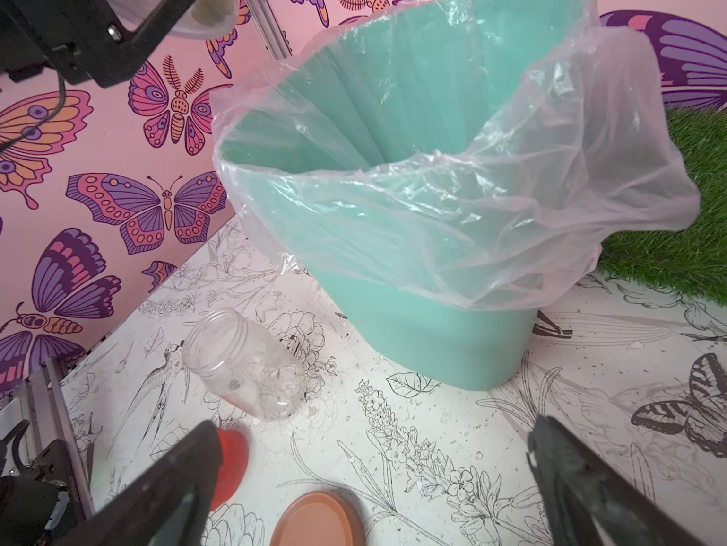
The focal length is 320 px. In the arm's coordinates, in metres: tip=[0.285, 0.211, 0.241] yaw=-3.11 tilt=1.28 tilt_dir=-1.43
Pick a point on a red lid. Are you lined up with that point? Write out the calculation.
Red lid: at (233, 442)
Going straight down, the gripper lands at: (473, 542)
Gap right in the image ≈ -0.239 m
Gap up in the image ≈ 0.082 m
Image right, in the arm's axes = (cos(yaw), sin(yaw)) = (cos(-3.11), sin(-3.11)) = (-1.000, -0.032)
Image up, in the arm's axes = (-sin(yaw), cos(yaw)) = (0.032, -1.000)
Move = gap right × image right + gap up × image up = -0.239 × (-1.000, -0.032) + 0.082 × (0.032, -1.000) = (0.242, -0.074) m
Goal = tip + move = (0.285, 0.211) + (0.242, -0.074) = (0.527, 0.137) m
Distance to move = √(0.242² + (-0.074)²) = 0.253 m
Lined up (within 0.02 m)? 0.253 ≥ 0.02, so no
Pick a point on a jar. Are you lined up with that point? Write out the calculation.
Jar: at (246, 367)
Going straight down, the gripper lands at: (473, 542)
Gap right in the image ≈ -0.175 m
Gap up in the image ≈ 0.114 m
Image right, in the arm's axes = (cos(yaw), sin(yaw)) = (cos(-3.11), sin(-3.11)) = (-1.000, -0.032)
Image up, in the arm's axes = (-sin(yaw), cos(yaw)) = (0.032, -1.000)
Move = gap right × image right + gap up × image up = -0.175 × (-1.000, -0.032) + 0.114 × (0.032, -1.000) = (0.179, -0.108) m
Goal = tip + move = (0.285, 0.211) + (0.179, -0.108) = (0.464, 0.103) m
Distance to move = √(0.179² + (-0.108)²) = 0.209 m
Lined up (within 0.02 m)? 0.209 ≥ 0.02, so no
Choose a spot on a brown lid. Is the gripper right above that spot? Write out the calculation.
Brown lid: at (321, 521)
Going straight down, the gripper lands at: (473, 542)
Gap right in the image ≈ -0.125 m
Gap up in the image ≈ 0.015 m
Image right, in the arm's axes = (cos(yaw), sin(yaw)) = (cos(-3.11), sin(-3.11)) = (-1.000, -0.032)
Image up, in the arm's axes = (-sin(yaw), cos(yaw)) = (0.032, -1.000)
Move = gap right × image right + gap up × image up = -0.125 × (-1.000, -0.032) + 0.015 × (0.032, -1.000) = (0.125, -0.011) m
Goal = tip + move = (0.285, 0.211) + (0.125, -0.011) = (0.410, 0.200) m
Distance to move = √(0.125² + (-0.011)²) = 0.125 m
Lined up (within 0.02 m)? 0.125 ≥ 0.02, so no
